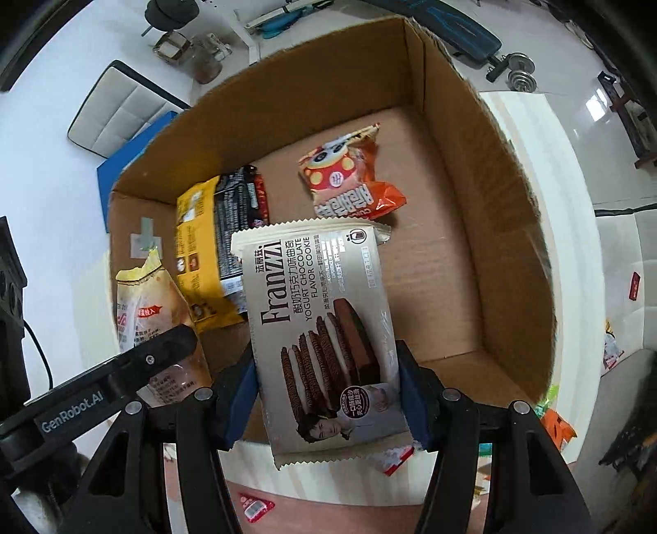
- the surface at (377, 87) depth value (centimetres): 17
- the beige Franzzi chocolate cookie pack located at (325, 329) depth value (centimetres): 10
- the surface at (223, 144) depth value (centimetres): 21
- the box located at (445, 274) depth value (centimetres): 19
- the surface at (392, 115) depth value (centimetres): 20
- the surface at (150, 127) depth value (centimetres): 60
